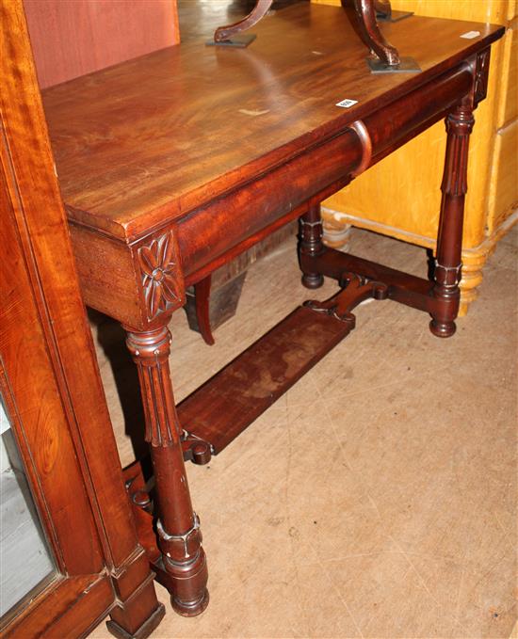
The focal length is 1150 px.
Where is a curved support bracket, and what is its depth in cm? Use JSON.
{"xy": [349, 297], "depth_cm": 329.1}
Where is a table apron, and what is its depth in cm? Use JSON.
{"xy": [313, 173], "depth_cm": 222.1}
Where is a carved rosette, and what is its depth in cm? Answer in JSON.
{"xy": [160, 275], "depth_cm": 197.9}
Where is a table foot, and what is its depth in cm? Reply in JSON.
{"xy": [169, 476], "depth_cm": 228.3}
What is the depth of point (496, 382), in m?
3.105
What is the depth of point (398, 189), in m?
3.375
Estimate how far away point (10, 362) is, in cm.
195.4
